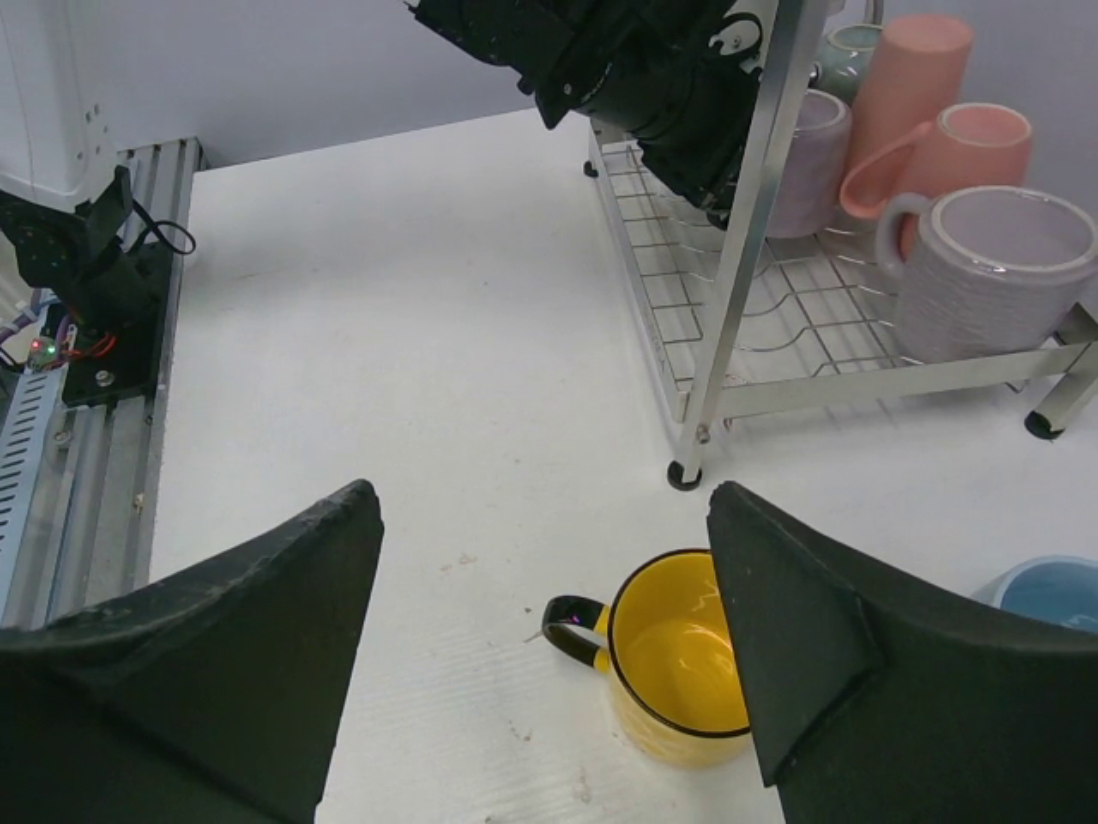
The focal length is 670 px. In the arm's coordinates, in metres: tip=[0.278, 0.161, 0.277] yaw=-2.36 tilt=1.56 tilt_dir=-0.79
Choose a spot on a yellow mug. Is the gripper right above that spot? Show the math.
Yellow mug: at (687, 678)
Going straight down, the gripper lands at: (571, 761)
Error right in the picture ≈ 0.066 m
Error up in the picture ≈ 0.041 m
Picture right, in the arm's axes = (cos(yaw), sin(yaw)) = (cos(-2.36), sin(-2.36)) = (-0.710, -0.704)
Picture up, in the arm's axes = (-sin(yaw), cos(yaw)) = (0.704, -0.710)
Move = error right * picture right + error up * picture up = 0.066 * (-0.710, -0.704) + 0.041 * (0.704, -0.710) = (-0.018, -0.076) m
Goal = tip + move = (0.278, 0.161) + (-0.018, -0.076) = (0.260, 0.085) m
Distance to move = sqrt((-0.018)^2 + (-0.076)^2) = 0.078 m
Lined up (within 0.02 m)? 0.078 >= 0.02, so no
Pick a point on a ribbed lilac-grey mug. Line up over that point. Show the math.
Ribbed lilac-grey mug: at (995, 265)
Going straight down, the gripper lands at: (571, 761)
Error right in the picture ≈ 0.249 m
Error up in the picture ≈ 0.226 m
Picture right, in the arm's axes = (cos(yaw), sin(yaw)) = (cos(-2.36), sin(-2.36)) = (-0.710, -0.704)
Picture up, in the arm's axes = (-sin(yaw), cos(yaw)) = (0.704, -0.710)
Move = error right * picture right + error up * picture up = 0.249 * (-0.710, -0.704) + 0.226 * (0.704, -0.710) = (-0.018, -0.336) m
Goal = tip + move = (0.278, 0.161) + (-0.018, -0.336) = (0.260, -0.175) m
Distance to move = sqrt((-0.018)^2 + (-0.336)^2) = 0.336 m
Lined up before moving (within 0.02 m)? 0.336 >= 0.02, so no
